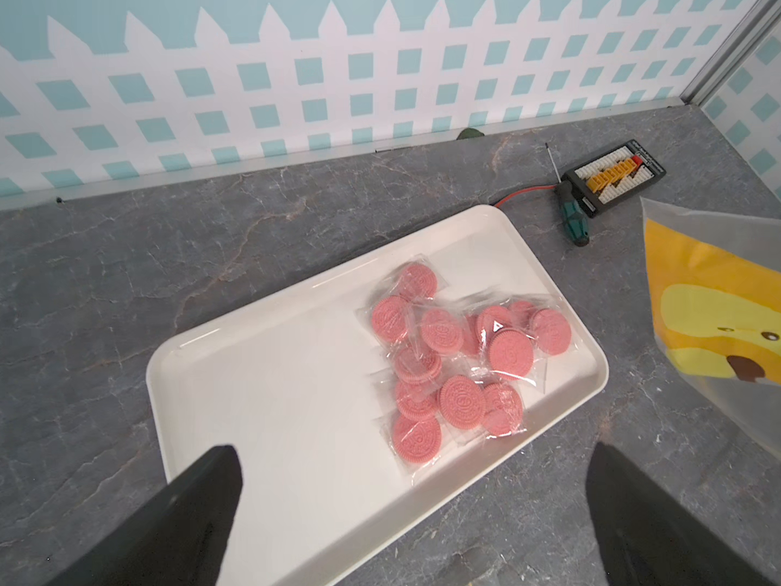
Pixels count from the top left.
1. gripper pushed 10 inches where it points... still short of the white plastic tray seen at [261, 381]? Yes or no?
No.
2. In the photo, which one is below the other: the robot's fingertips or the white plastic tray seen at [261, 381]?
The robot's fingertips appear below the white plastic tray seen at [261, 381] in the photo.
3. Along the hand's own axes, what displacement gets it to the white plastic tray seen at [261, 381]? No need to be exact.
Move the gripper 14 centimeters left, 16 centimeters down and 19 centimeters forward.
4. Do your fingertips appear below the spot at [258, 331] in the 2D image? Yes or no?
Yes.
